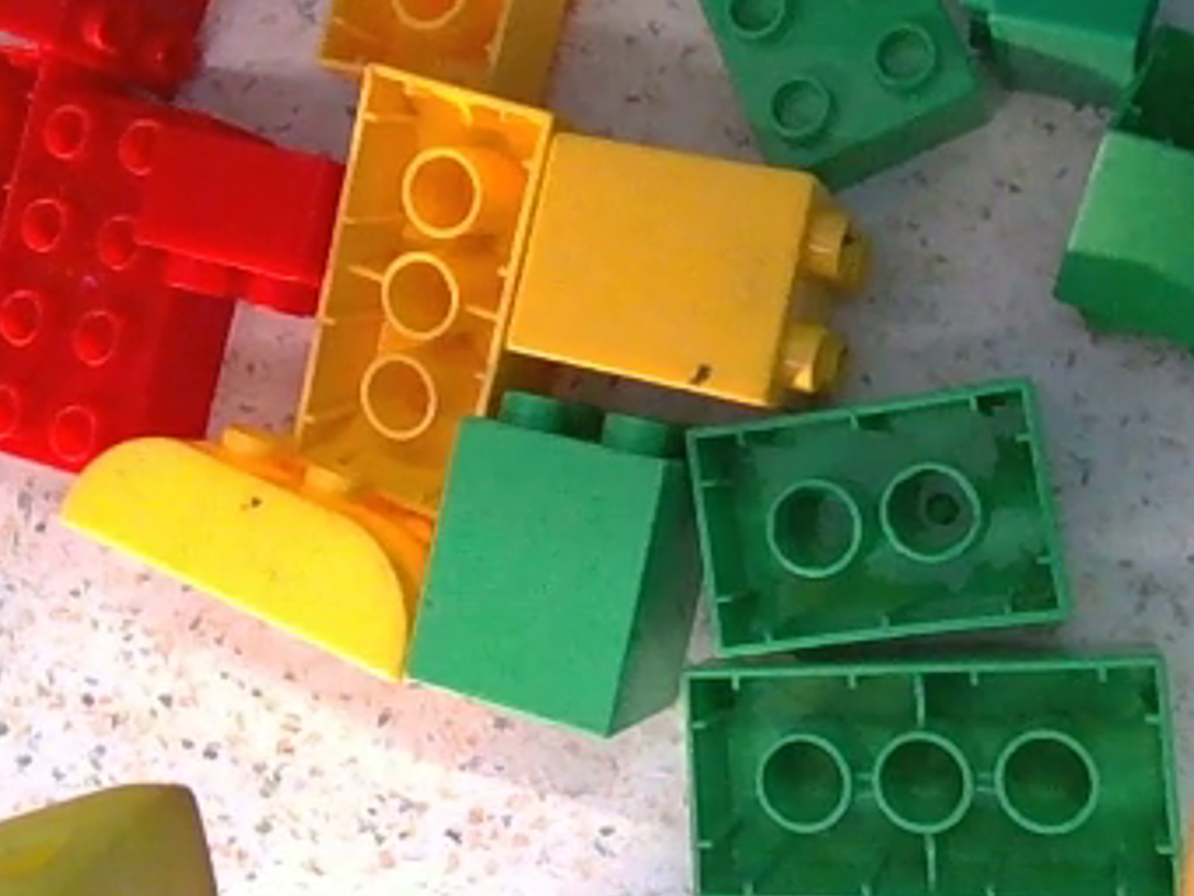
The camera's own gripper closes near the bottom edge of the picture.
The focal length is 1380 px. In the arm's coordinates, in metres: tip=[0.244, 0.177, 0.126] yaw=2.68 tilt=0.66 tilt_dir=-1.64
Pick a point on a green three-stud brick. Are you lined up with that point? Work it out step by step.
Green three-stud brick: at (936, 778)
Spot straight below the gripper: (897, 699)
Gap right in the image ≈ 0.004 m
Gap up in the image ≈ -0.010 m
Image right, in the arm's axes = (cos(yaw), sin(yaw)) = (cos(2.68), sin(2.68)) = (-0.895, 0.445)
Image up, in the arm's axes = (-sin(yaw), cos(yaw)) = (-0.445, -0.895)
Move = gap right × image right + gap up × image up = 0.004 × (-0.895, 0.445) + (-0.010) × (-0.445, -0.895) = (0.001, 0.011) m
Target = tip + move = (0.244, 0.177) + (0.001, 0.011) = (0.245, 0.188) m
Length of the move = √(0.001² + 0.011²) = 0.011 m
Lined up (within 0.02 m)? 0.011 < 0.02, so yes
